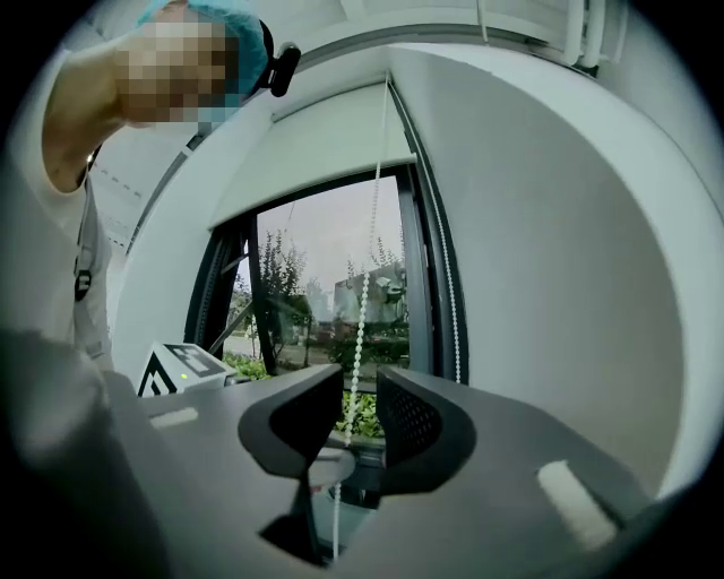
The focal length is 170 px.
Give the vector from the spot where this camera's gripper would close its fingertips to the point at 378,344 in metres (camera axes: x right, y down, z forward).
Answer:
(0.056, 0.142, 0.445)

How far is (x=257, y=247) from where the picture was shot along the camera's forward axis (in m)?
0.652

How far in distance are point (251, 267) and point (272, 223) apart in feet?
0.685

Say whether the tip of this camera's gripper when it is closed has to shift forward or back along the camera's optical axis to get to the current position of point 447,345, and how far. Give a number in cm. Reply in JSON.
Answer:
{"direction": "forward", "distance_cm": 10.4}

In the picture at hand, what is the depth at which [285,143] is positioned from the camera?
536 mm

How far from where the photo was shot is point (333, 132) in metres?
0.471

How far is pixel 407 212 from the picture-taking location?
336 millimetres

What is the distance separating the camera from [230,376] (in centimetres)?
13.1

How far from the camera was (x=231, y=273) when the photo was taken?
1.908 ft

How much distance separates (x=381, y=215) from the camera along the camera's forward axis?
0.534 m

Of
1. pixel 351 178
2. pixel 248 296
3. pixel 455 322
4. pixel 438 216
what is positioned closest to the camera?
pixel 455 322

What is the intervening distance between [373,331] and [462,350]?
371mm

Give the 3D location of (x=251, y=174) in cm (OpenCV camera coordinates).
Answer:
(-42.5, -42.3, 51.6)

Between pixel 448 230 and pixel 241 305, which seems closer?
pixel 448 230

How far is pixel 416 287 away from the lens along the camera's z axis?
28.5 cm

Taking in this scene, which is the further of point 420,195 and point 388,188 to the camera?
point 388,188

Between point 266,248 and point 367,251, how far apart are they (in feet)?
1.390

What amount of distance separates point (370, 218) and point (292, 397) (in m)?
0.553

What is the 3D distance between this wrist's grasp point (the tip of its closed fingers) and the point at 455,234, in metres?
0.233

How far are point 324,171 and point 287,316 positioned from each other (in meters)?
0.519

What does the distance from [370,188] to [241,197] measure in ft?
1.475

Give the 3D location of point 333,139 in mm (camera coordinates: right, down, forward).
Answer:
(-99, -475, 453)

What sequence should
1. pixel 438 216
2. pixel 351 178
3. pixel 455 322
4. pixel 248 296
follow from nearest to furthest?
1. pixel 455 322
2. pixel 438 216
3. pixel 351 178
4. pixel 248 296

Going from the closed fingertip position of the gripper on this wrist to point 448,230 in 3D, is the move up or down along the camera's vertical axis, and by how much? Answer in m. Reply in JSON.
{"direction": "up", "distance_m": 0.145}

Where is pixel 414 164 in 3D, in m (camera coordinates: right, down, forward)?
(0.118, -0.281, 0.339)

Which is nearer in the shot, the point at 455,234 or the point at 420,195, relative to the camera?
the point at 455,234

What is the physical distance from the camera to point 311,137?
496 millimetres
